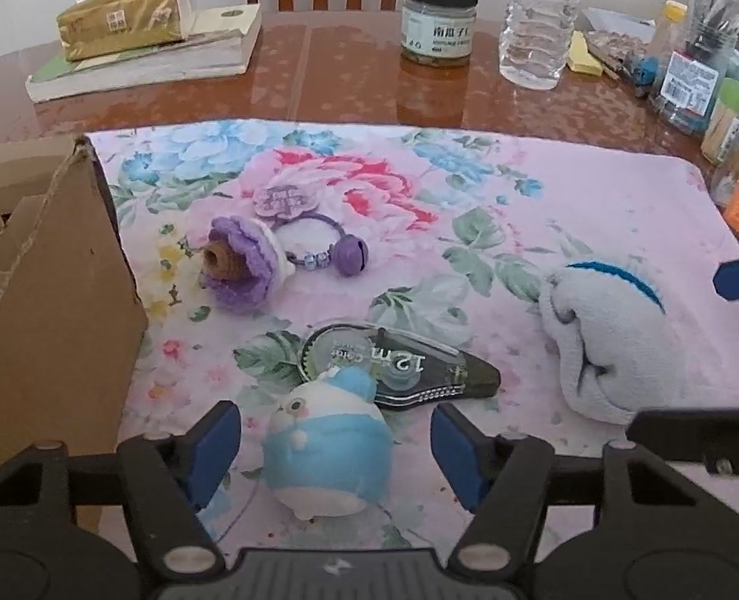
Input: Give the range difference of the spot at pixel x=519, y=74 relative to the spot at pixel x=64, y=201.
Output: Around 10.9 inches.
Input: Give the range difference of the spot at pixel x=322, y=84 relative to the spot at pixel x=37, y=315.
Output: Around 10.9 inches.
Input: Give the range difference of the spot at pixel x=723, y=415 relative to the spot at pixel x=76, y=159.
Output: Around -1.5 inches.
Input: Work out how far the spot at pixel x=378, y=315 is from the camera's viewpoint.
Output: Around 9.5 inches.
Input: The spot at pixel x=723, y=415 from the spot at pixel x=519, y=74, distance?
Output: Around 15.4 inches.
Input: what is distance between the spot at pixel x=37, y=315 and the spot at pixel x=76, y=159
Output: Around 2.3 inches.
